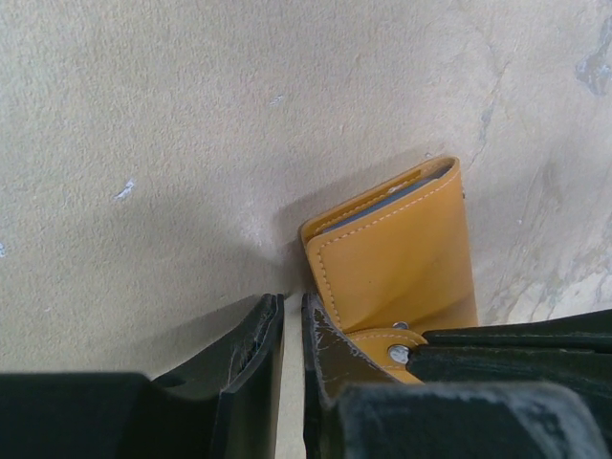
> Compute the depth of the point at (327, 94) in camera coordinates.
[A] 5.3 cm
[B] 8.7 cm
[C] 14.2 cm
C
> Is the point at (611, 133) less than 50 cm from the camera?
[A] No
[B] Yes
B
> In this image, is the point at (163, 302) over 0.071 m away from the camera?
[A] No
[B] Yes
B
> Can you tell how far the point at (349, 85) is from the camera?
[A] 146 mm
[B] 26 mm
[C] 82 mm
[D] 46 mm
A
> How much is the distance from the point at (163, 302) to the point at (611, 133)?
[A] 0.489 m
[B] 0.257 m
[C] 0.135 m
B
